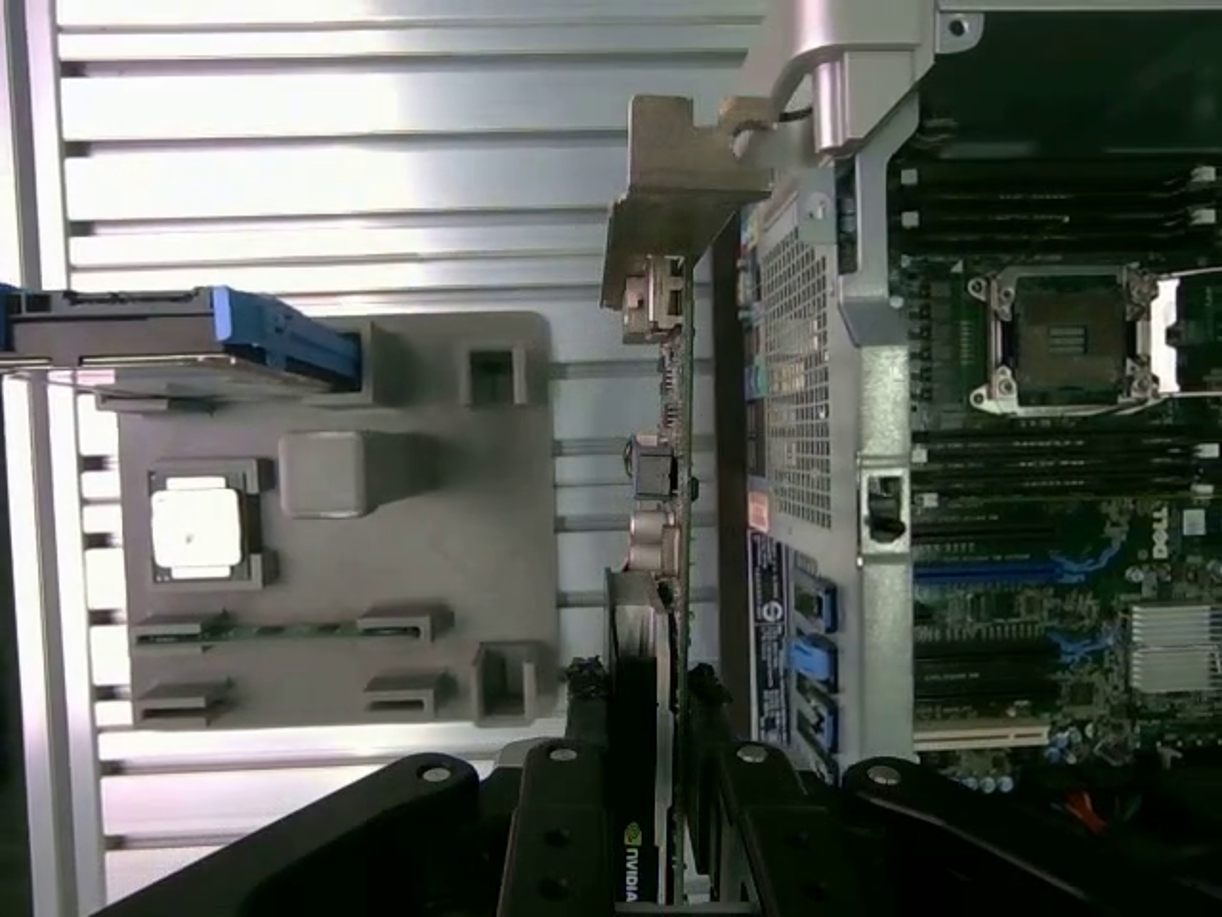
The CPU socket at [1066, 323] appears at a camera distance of 37.6 cm.
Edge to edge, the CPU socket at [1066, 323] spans 8.1 cm.
